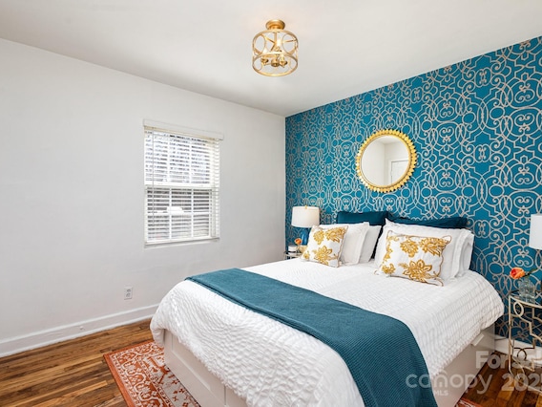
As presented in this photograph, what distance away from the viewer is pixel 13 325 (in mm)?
2472

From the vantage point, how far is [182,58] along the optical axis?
2.70 metres

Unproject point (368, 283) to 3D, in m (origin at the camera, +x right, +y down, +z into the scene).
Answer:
(0.73, 0.60, 2.27)

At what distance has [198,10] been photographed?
80.0 inches

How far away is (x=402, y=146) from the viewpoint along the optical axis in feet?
10.4

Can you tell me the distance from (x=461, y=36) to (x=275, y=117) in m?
2.49

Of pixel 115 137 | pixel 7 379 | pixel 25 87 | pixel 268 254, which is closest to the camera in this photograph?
pixel 7 379

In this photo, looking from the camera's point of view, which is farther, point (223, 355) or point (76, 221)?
point (76, 221)

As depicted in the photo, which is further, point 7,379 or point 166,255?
point 166,255

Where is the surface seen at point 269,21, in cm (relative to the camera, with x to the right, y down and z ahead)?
(-1, -127, 212)

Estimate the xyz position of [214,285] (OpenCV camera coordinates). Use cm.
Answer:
(-40, 57, 211)

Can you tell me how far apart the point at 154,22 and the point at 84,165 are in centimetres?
144

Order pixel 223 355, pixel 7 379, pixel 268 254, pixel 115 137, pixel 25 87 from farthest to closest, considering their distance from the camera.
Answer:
pixel 268 254 → pixel 115 137 → pixel 25 87 → pixel 7 379 → pixel 223 355

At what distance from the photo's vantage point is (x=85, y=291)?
2815 mm

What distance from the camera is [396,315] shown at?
164 cm

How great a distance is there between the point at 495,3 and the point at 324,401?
2.52m

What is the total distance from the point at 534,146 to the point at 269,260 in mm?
3127

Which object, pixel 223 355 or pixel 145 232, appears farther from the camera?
pixel 145 232

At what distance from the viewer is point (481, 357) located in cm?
232

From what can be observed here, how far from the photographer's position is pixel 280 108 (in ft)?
13.5

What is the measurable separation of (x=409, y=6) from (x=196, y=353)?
101 inches

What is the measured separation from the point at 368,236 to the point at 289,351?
1.98 meters

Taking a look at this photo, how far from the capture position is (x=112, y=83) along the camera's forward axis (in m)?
2.94
